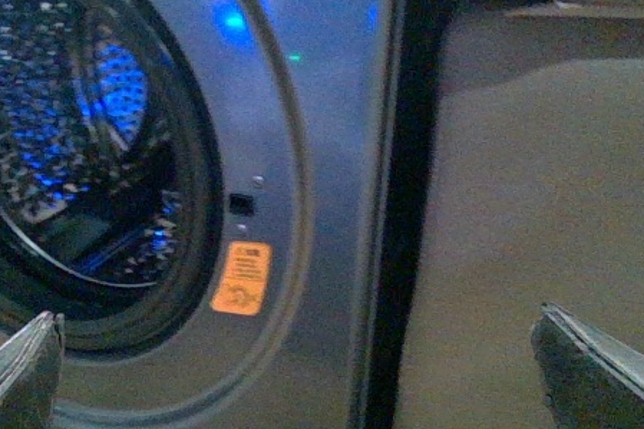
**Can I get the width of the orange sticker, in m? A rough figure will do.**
Something like 0.03 m.

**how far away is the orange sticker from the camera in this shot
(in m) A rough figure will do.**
Depth: 0.41 m.

